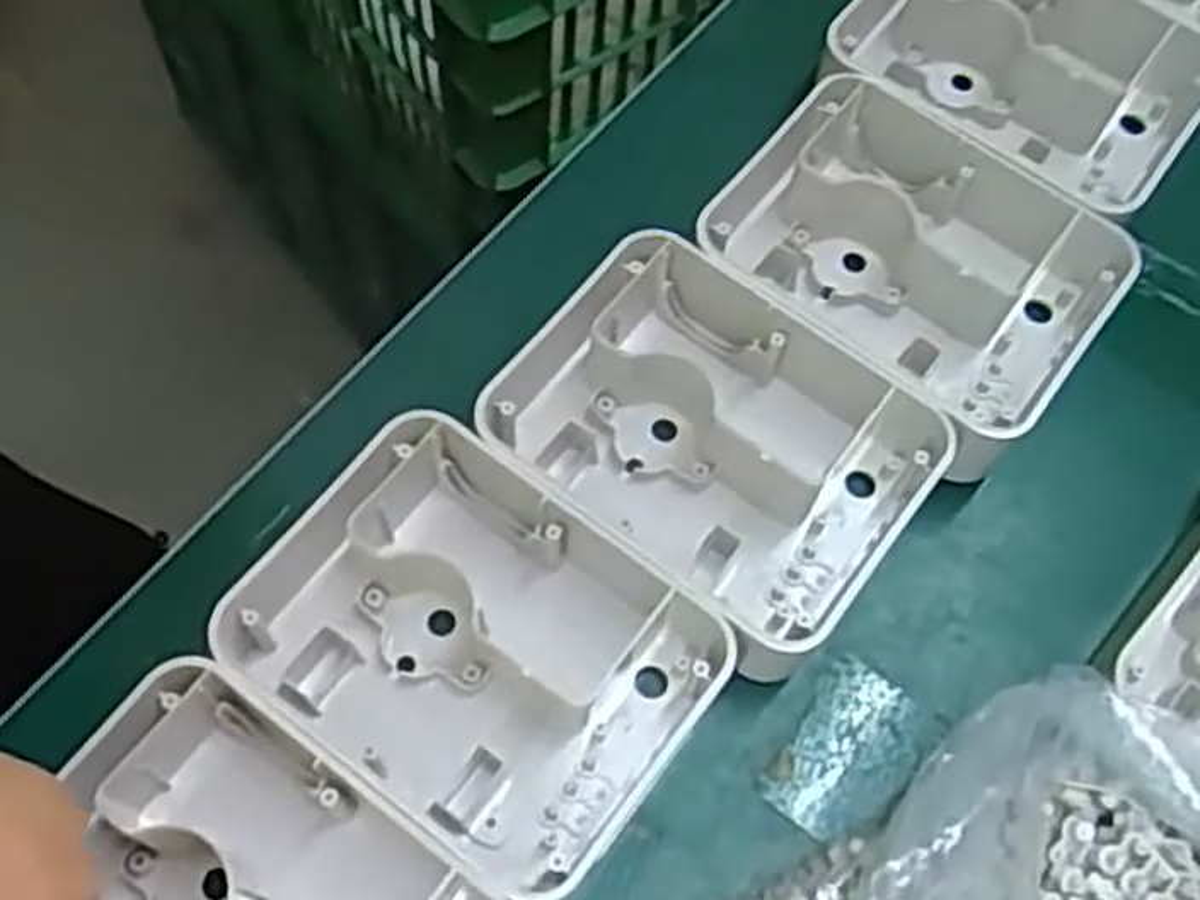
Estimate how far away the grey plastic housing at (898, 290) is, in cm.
43.6
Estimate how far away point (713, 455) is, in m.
0.385
